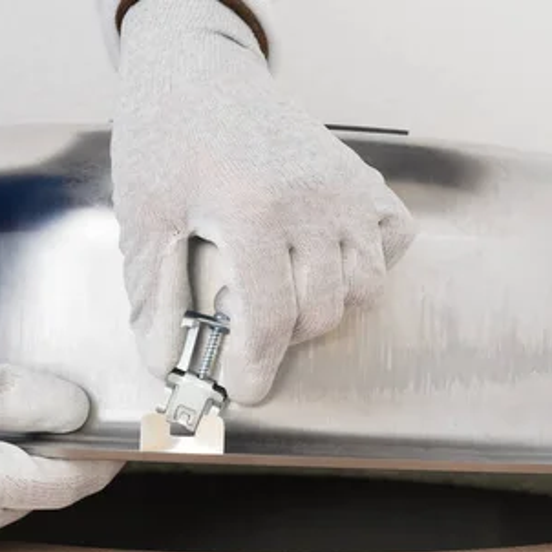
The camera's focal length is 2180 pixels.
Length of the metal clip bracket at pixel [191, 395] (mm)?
55 millimetres
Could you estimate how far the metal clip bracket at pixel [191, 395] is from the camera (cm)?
85.9 centimetres
